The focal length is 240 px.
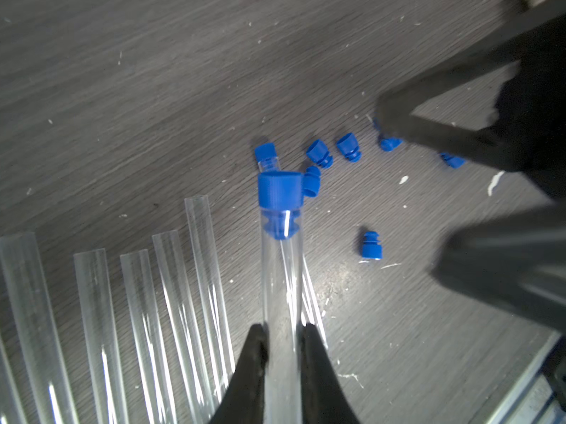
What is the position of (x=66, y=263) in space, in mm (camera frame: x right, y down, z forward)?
(-134, 30, 143)

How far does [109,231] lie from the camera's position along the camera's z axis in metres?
0.15

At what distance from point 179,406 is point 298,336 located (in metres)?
0.14

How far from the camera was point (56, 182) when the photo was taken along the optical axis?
14.3 centimetres

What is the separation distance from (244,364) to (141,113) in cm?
16.1

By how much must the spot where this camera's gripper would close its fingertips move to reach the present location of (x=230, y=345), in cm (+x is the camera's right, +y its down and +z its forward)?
(-3.4, 4.1, 7.3)

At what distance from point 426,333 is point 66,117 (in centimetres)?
32.0

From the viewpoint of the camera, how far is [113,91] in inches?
6.04

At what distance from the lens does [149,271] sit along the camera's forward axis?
6.13 inches

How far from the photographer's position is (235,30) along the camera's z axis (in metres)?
0.18

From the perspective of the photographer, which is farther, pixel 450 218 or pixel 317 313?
pixel 450 218

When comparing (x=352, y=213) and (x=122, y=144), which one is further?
(x=352, y=213)

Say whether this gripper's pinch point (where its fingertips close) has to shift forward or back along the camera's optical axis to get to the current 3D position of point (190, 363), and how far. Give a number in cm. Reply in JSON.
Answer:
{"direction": "forward", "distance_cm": 6.5}

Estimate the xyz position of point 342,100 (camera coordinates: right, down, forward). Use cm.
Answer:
(5.1, -9.0, 20.4)

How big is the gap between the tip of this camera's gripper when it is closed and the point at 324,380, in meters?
0.04

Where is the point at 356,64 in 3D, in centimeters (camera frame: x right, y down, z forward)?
(6.5, -12.2, 20.9)

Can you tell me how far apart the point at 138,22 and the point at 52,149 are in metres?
0.10

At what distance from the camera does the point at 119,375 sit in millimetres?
149

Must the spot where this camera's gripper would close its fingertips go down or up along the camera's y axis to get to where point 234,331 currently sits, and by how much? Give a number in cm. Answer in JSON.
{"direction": "down", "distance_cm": 3.2}

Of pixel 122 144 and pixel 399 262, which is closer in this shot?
pixel 122 144

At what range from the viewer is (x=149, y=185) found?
0.517ft

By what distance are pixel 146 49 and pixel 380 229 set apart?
22.3 centimetres

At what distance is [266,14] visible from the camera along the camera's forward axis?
187 mm

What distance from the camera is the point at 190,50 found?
6.64 inches

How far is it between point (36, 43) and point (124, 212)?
0.11m
